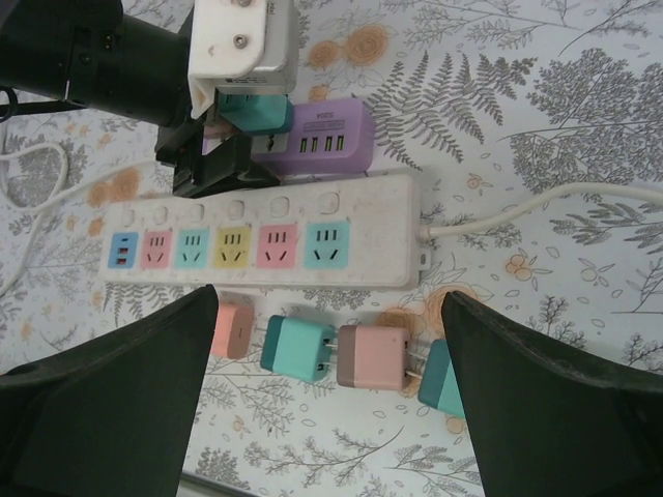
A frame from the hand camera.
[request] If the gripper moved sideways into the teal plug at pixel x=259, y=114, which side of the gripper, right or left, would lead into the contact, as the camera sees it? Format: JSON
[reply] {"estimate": "left"}
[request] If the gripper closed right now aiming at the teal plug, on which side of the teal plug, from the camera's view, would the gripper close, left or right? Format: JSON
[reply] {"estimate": "right"}
